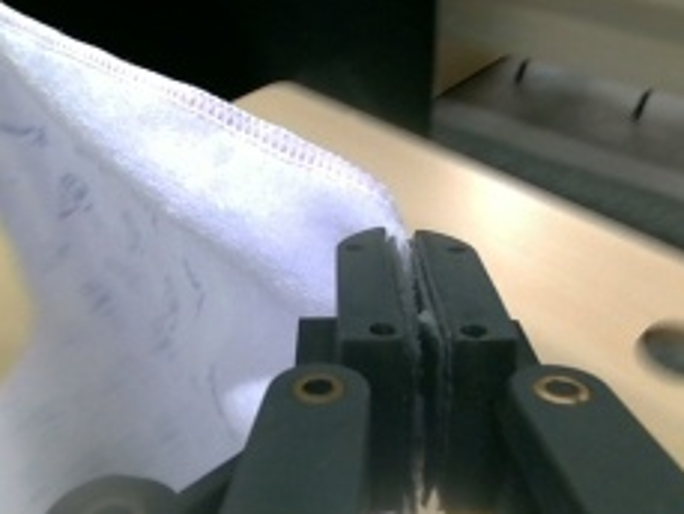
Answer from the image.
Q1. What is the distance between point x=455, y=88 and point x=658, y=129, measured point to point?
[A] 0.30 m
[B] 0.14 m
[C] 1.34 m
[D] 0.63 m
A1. [D]

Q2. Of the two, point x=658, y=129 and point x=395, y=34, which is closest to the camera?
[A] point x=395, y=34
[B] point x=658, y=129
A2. [A]

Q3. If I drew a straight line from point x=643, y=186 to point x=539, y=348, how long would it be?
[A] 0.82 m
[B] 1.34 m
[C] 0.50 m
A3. [B]

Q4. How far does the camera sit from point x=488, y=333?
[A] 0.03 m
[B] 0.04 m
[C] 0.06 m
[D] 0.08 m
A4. [D]

